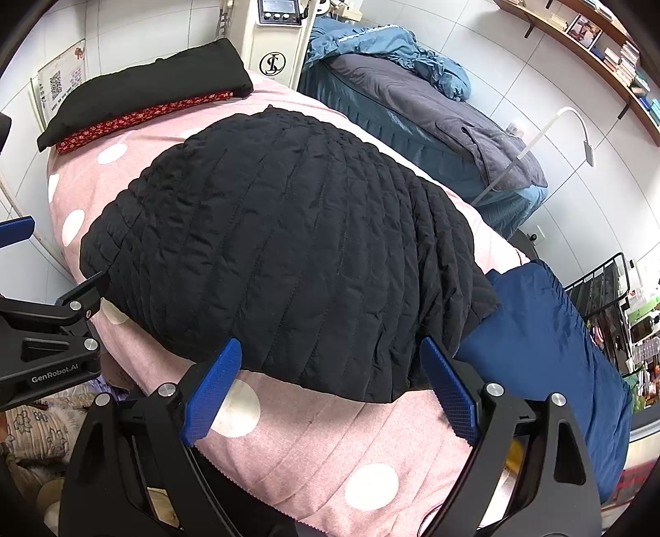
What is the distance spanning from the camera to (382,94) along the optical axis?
2.840 feet

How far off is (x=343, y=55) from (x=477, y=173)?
930mm

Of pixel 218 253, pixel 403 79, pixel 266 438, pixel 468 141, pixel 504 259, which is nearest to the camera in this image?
pixel 218 253

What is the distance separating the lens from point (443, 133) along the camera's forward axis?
0.727m

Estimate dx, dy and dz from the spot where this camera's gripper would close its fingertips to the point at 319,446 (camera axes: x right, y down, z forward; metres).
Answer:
(-0.005, 0.125, 0.061)

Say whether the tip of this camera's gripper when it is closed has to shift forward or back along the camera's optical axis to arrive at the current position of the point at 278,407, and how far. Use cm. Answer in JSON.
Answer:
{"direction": "forward", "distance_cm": 7.6}

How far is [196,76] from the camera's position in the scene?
0.393m

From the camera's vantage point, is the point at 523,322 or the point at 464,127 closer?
the point at 523,322

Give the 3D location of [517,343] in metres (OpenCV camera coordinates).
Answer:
(0.227, 0.086, 0.221)

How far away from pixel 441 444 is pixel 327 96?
56.96 inches

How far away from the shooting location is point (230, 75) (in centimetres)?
43.7

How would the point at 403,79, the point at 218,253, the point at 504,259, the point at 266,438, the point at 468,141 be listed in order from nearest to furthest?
the point at 218,253, the point at 266,438, the point at 504,259, the point at 468,141, the point at 403,79

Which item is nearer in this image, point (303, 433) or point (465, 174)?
point (303, 433)

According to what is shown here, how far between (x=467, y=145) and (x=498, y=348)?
72.9 cm

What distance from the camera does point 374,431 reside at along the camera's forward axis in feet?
0.675

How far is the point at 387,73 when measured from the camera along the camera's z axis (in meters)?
0.910

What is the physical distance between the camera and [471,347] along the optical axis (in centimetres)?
22.9

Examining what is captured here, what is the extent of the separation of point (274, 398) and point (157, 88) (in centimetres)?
61.3

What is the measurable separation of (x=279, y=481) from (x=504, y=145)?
3.448 ft

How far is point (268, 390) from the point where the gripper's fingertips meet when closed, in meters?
0.126

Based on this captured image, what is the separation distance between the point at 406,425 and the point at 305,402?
0.109 metres

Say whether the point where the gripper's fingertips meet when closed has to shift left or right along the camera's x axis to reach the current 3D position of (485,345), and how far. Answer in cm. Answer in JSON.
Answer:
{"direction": "right", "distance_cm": 17.6}

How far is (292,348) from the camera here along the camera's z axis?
111 mm

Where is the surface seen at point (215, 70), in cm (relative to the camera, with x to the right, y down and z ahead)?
(-26.1, -47.7, 41.9)

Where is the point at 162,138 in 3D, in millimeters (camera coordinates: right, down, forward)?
(-308, -251, 358)

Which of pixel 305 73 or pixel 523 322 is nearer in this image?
pixel 523 322

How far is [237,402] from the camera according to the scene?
204 mm
